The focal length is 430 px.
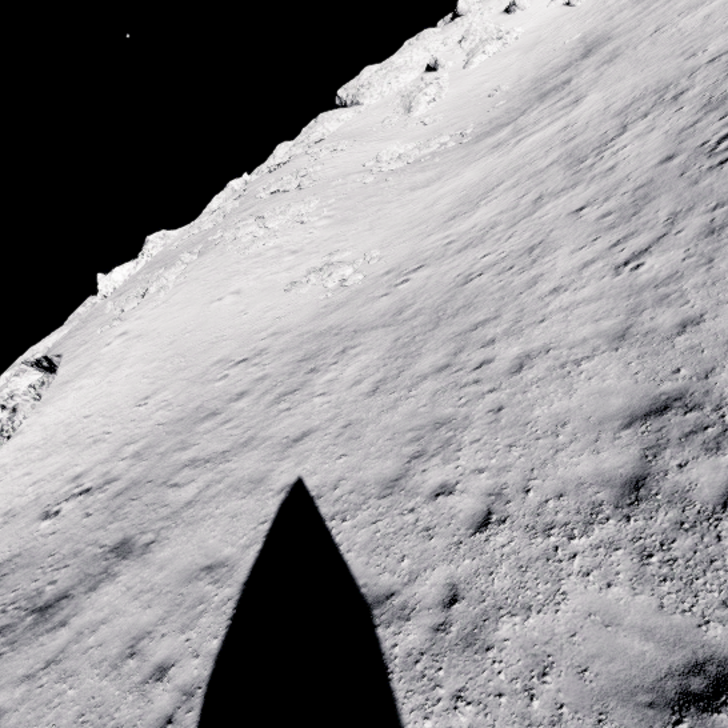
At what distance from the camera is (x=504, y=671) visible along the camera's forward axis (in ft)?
17.4

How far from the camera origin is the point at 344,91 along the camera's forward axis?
2950 inches

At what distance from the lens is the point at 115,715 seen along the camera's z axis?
23.5 feet

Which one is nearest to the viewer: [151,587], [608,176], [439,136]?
[151,587]

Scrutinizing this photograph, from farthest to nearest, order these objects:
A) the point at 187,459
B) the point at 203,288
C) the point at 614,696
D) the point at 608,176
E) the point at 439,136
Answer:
the point at 439,136, the point at 203,288, the point at 608,176, the point at 187,459, the point at 614,696

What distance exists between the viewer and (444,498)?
794 cm

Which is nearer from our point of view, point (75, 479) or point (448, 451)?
point (448, 451)

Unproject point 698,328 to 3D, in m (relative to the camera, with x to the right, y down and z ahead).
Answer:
(6.32, -0.70, 8.36)

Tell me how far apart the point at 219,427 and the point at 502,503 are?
10774 millimetres

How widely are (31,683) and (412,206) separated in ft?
85.9

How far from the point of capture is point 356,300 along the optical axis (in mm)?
19087

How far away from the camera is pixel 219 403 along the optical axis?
54.6ft

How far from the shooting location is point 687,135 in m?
15.4

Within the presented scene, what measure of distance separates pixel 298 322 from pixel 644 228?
44.5ft

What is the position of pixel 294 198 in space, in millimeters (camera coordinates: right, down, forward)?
(-6138, -14480, 36014)

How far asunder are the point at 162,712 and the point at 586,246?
1486 cm

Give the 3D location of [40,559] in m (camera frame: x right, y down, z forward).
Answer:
(-9.83, 5.89, 12.88)

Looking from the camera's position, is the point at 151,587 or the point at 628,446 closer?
the point at 628,446

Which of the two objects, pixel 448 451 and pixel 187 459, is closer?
pixel 448 451

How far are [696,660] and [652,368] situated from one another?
497 cm

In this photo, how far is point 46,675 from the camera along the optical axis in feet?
28.3

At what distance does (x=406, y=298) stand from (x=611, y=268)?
24.1 feet

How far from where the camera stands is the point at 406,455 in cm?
944
